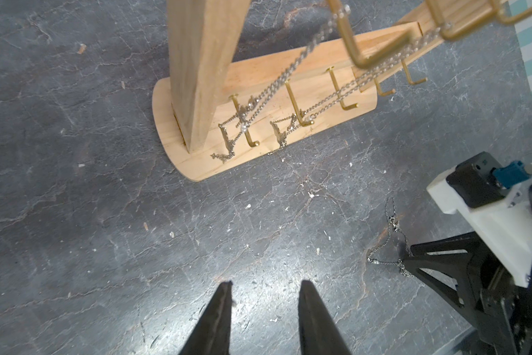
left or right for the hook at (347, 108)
right

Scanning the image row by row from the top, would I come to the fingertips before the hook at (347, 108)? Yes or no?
no

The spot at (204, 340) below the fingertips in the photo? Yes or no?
yes

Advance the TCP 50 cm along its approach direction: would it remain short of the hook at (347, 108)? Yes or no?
no

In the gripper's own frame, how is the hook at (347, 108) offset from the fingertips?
9.3 cm right, then 2.7 cm up, then 19.5 cm forward

